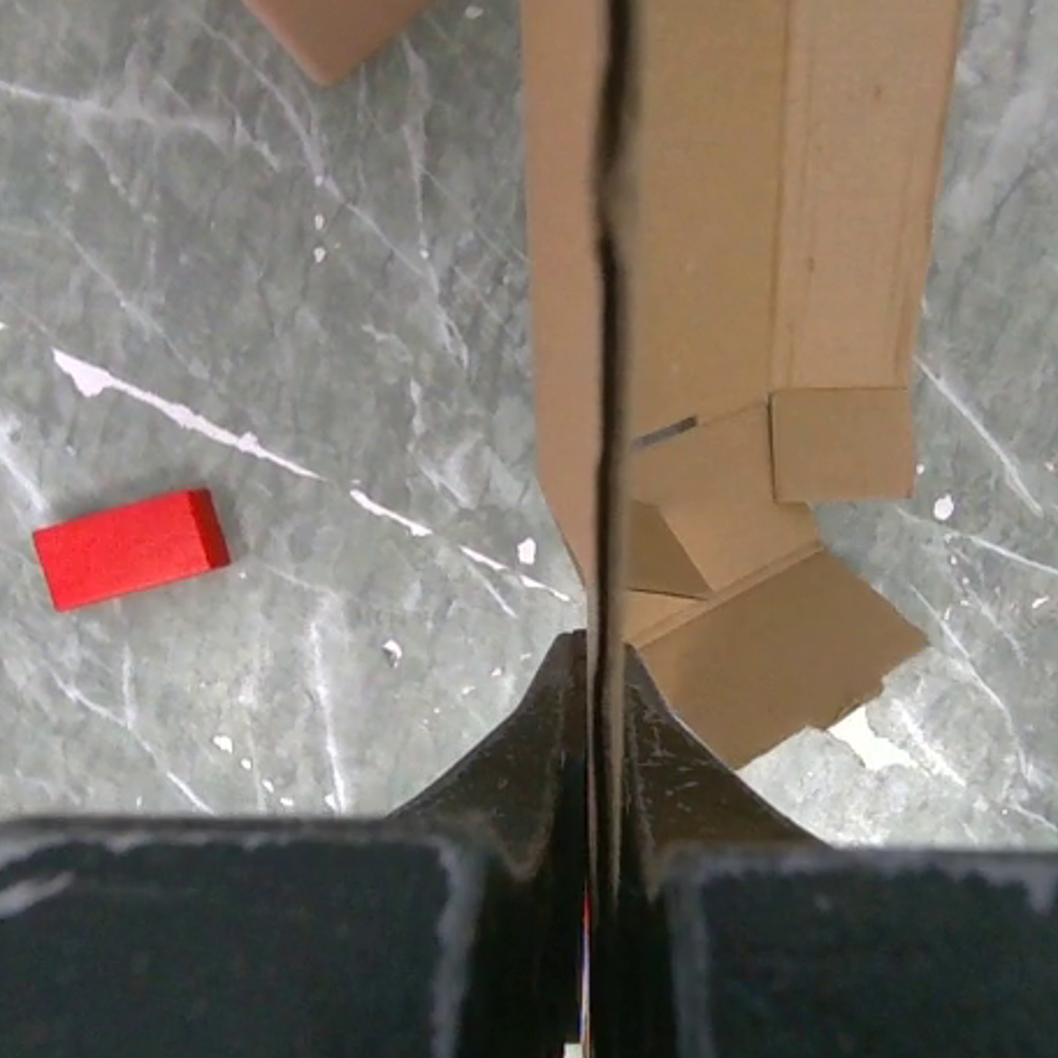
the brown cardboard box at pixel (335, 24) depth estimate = 27.0 centimeters
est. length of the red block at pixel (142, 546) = 6.0 centimeters
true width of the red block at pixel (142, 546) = 2.8 centimeters
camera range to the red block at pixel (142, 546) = 30.2 centimeters
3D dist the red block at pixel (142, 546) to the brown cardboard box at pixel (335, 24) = 17.6 centimeters
